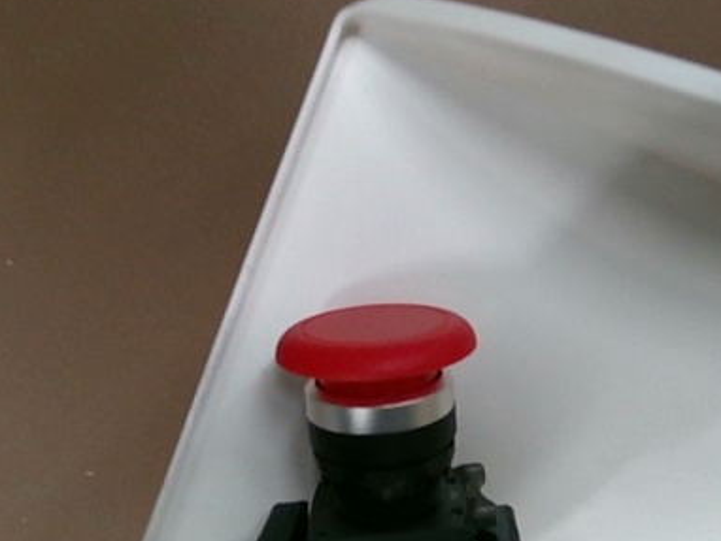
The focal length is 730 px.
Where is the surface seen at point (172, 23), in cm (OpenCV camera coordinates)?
(-7.3, -9.7, 29.7)

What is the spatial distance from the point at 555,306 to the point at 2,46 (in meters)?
0.247

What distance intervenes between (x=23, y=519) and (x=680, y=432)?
0.280 meters

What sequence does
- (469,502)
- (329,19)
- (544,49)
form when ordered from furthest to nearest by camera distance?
1. (329,19)
2. (469,502)
3. (544,49)

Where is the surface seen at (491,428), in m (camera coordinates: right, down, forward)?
(0.032, 0.038, 0.173)

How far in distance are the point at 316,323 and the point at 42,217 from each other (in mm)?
195

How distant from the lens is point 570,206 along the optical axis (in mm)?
162

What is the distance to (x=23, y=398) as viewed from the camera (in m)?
0.320

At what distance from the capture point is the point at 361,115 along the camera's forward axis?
0.512ft

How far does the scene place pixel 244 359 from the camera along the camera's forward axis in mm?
167

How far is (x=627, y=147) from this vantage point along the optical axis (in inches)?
6.06

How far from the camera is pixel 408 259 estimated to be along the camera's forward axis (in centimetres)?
16.5

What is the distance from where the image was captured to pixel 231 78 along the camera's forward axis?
30.0cm

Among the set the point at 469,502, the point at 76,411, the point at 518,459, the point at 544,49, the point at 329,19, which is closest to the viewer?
the point at 544,49

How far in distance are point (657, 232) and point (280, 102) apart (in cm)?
18.1

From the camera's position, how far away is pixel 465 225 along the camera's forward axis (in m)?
0.164

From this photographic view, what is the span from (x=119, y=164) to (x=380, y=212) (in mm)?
177

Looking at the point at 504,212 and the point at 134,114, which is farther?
the point at 134,114

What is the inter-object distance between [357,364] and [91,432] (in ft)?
0.716

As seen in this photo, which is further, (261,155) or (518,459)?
(261,155)

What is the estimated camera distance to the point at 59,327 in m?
0.315

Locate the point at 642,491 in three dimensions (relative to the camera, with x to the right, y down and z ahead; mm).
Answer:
(71, 56, 176)

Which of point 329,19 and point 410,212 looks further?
point 329,19
